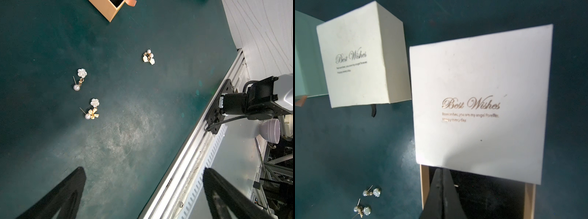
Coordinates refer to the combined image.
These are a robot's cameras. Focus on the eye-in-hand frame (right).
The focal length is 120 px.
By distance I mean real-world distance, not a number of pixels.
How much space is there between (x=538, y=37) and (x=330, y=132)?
0.938ft

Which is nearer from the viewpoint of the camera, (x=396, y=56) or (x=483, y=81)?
(x=483, y=81)

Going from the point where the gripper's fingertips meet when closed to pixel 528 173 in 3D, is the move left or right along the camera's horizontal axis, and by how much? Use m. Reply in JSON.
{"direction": "right", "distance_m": 0.057}

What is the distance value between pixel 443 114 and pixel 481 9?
0.099 meters

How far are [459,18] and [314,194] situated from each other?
0.381 meters

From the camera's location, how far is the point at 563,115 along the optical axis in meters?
0.108

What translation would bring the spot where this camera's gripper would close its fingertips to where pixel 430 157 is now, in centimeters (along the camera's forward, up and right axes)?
(1.1, 1.1, -1.1)

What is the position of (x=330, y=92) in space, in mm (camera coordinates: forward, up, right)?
(132, 17, -124)

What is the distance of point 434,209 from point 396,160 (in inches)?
4.56

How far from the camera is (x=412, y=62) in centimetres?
10.0

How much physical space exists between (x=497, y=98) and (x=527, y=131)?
1.09 inches

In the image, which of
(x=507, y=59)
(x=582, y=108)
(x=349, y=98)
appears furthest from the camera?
(x=349, y=98)

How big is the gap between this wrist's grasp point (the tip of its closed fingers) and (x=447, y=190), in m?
0.018

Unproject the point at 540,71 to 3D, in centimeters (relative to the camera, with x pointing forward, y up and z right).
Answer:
(7.9, 2.2, 6.2)

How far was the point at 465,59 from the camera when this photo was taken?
3.58 inches

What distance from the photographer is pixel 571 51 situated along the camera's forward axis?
0.332 feet

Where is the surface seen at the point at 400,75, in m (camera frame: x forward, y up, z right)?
(0.128, 0.033, -0.043)

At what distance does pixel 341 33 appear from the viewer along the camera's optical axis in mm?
119

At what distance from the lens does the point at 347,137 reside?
0.621 feet

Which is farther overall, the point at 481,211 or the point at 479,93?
the point at 481,211

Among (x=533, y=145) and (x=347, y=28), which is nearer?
(x=533, y=145)

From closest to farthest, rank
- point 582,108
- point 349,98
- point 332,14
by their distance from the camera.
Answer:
point 582,108, point 349,98, point 332,14

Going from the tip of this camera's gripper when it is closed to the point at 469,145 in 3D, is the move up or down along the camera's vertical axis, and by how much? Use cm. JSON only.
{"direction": "up", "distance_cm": 2.4}

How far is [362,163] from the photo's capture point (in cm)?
18.6

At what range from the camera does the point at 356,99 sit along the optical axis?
123 millimetres

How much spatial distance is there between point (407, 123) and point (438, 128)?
68 millimetres

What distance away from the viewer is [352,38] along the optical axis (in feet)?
0.381
